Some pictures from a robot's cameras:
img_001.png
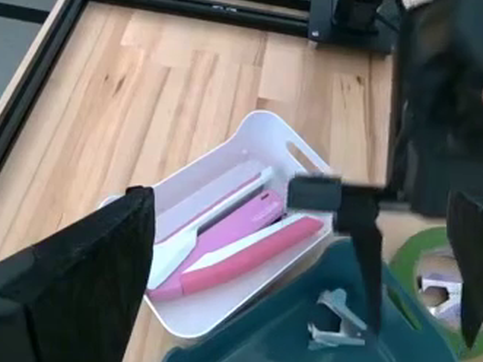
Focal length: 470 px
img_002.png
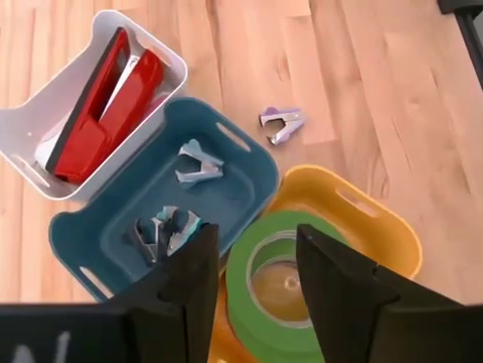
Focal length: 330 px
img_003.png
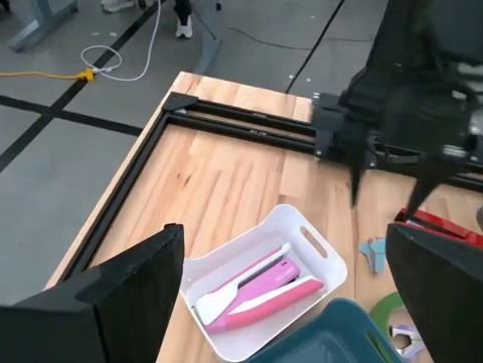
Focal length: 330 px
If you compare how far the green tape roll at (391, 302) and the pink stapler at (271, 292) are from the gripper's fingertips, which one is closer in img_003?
The pink stapler

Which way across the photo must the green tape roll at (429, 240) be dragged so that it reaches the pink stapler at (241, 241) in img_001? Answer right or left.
Left

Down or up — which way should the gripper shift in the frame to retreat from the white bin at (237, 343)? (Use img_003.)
Up

